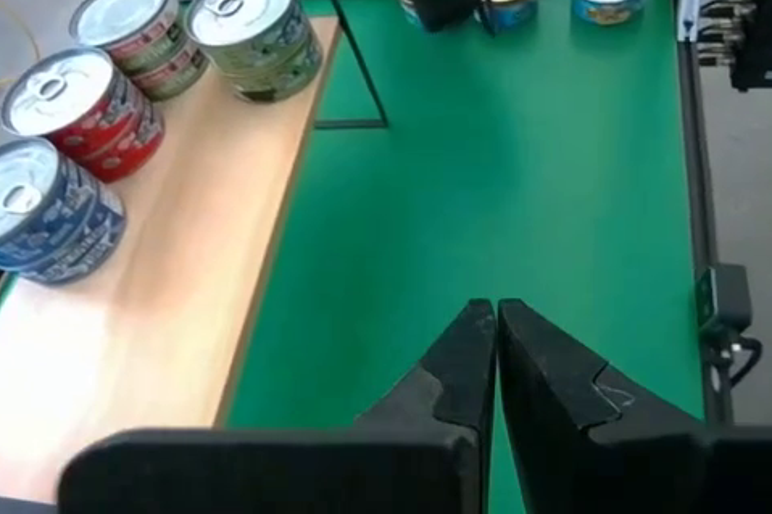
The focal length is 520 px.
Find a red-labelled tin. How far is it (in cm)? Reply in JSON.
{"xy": [73, 103], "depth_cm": 37.2}
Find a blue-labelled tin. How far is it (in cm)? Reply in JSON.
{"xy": [18, 202], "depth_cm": 32.7}
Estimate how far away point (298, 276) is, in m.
0.507
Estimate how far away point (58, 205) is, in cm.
34.1
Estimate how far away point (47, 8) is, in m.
2.412
